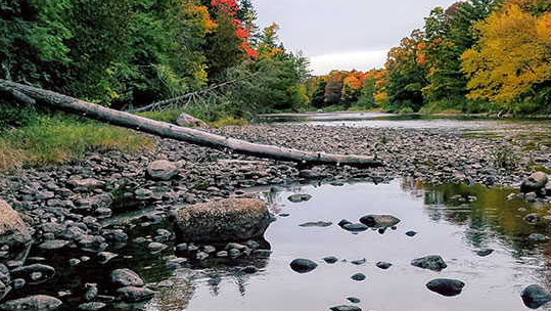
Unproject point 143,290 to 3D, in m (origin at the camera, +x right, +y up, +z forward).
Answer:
(-1.14, -1.17, 4.85)

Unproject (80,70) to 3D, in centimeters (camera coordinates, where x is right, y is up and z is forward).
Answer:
(-583, 255, 1679)

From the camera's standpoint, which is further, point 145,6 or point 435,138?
point 145,6

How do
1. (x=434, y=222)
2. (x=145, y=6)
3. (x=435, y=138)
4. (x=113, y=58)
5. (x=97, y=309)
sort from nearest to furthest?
1. (x=97, y=309)
2. (x=434, y=222)
3. (x=113, y=58)
4. (x=435, y=138)
5. (x=145, y=6)

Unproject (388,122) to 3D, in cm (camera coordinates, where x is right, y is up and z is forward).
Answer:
(860, 251, 4235)

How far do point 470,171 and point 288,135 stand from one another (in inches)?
514

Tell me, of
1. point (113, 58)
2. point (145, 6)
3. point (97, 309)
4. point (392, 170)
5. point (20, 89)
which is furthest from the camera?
point (145, 6)

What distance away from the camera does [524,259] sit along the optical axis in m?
5.68

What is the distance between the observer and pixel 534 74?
40078 millimetres

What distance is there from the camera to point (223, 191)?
10460mm

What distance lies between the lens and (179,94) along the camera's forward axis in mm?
30279

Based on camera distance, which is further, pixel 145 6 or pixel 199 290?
pixel 145 6

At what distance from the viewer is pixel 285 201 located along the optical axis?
9.71m

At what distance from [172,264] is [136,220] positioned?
242 centimetres

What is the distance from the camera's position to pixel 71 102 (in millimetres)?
10546

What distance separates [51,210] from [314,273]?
180 inches

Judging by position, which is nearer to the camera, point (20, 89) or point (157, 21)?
point (20, 89)

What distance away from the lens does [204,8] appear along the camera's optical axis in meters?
41.5

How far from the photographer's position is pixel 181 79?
32.6 metres

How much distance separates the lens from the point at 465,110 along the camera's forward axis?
54.5 meters

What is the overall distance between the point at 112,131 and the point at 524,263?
1303 cm

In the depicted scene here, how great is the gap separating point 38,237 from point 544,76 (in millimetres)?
39768

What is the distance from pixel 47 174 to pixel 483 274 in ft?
28.3
